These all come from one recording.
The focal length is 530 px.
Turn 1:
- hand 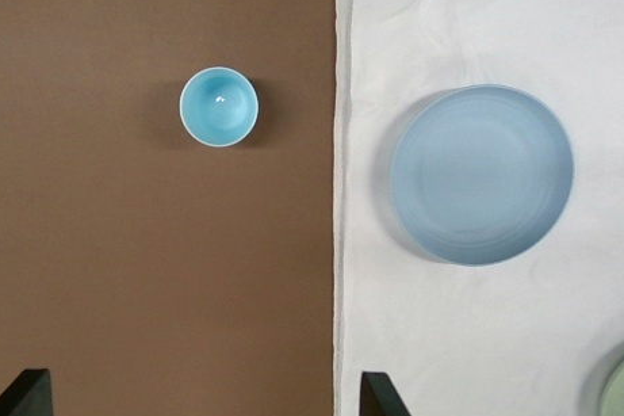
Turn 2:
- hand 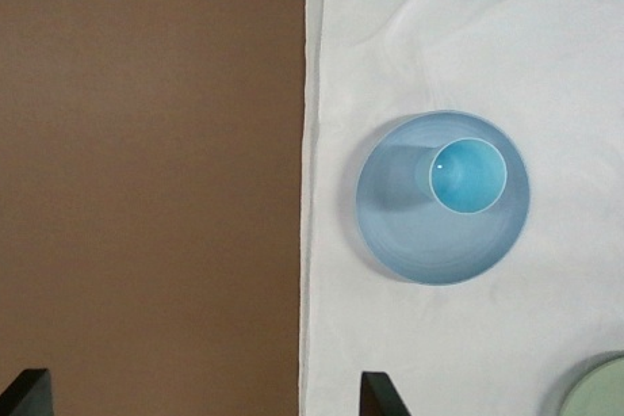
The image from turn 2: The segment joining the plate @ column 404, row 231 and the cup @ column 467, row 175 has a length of 9.3 cm.
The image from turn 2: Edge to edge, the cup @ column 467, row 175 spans 9.6 cm.
